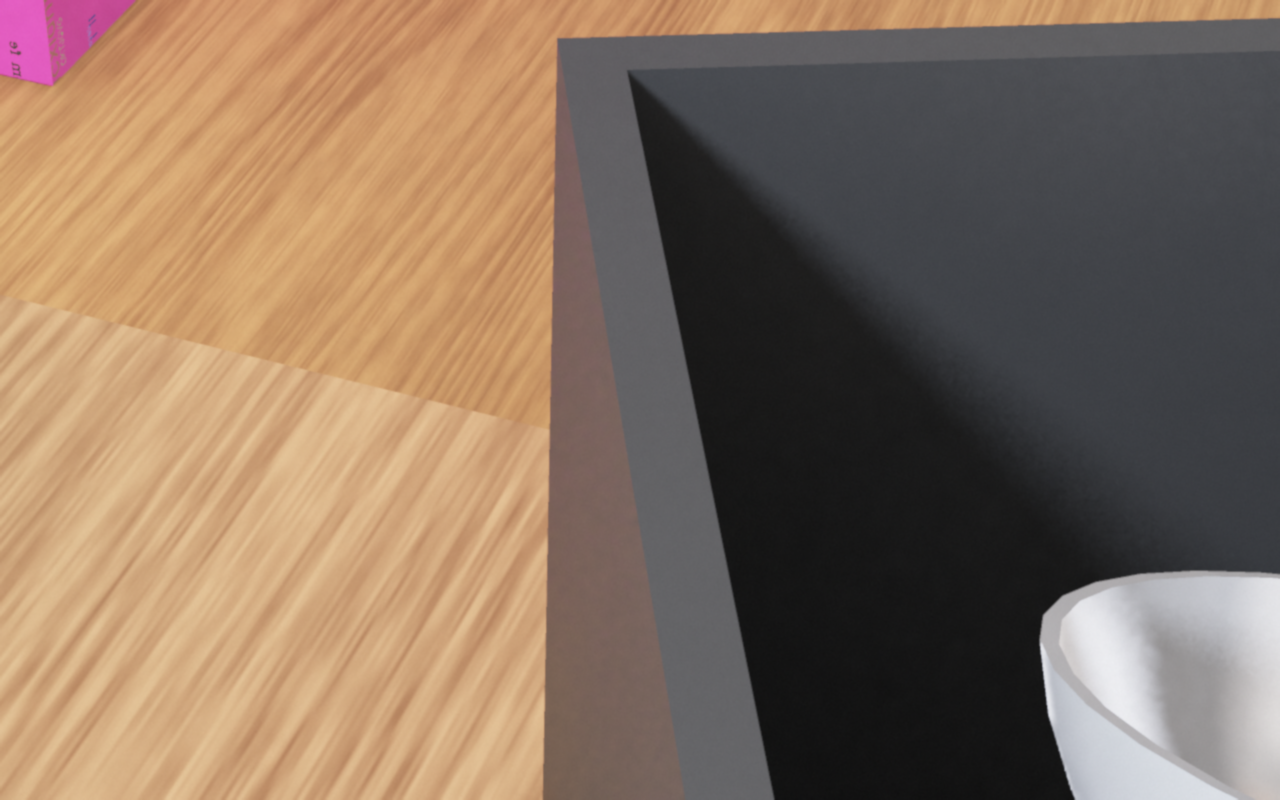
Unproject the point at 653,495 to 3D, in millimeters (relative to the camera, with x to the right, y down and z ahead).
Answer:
(2, 15, 438)

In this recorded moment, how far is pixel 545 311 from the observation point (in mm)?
1946

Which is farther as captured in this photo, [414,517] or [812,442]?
[414,517]

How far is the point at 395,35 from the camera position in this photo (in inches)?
87.55

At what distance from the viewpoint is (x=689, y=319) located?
0.574 m

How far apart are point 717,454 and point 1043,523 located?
0.077 meters

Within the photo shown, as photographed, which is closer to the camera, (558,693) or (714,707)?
(714,707)

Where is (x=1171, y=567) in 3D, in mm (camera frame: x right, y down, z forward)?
(119, 37, 633)

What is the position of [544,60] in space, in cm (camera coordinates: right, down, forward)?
(-7.4, -26.4, 220.2)

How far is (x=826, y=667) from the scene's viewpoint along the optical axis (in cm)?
64.0

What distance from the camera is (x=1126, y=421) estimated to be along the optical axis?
0.604m

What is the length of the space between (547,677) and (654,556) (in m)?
0.219

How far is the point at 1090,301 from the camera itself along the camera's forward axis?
58.3cm

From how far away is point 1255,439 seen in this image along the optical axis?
612 mm

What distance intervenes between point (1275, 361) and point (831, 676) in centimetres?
12.3

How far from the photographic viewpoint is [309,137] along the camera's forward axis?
2.106 m

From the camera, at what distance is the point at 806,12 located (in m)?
2.273

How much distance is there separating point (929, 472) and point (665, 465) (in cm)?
17.3

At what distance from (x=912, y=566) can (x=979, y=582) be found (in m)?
0.017

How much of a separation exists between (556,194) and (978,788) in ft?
0.650

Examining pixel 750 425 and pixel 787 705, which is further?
pixel 787 705

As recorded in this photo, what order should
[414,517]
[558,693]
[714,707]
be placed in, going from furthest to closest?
[414,517], [558,693], [714,707]

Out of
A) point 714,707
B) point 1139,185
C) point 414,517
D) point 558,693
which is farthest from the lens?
point 414,517
